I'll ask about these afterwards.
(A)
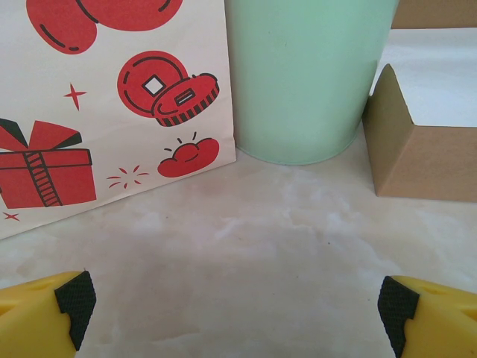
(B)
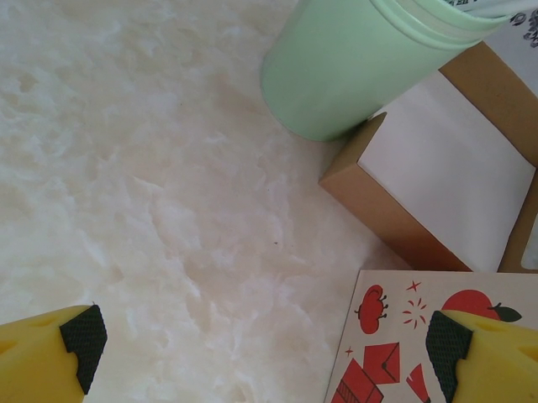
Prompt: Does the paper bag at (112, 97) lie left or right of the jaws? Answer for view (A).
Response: left

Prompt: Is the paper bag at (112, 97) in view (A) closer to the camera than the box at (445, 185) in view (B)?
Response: yes

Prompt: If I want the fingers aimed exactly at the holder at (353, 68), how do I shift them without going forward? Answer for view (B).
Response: right 5.5 centimetres, up 5.8 centimetres

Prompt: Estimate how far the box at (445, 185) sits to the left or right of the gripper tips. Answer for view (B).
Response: right 18.0 centimetres

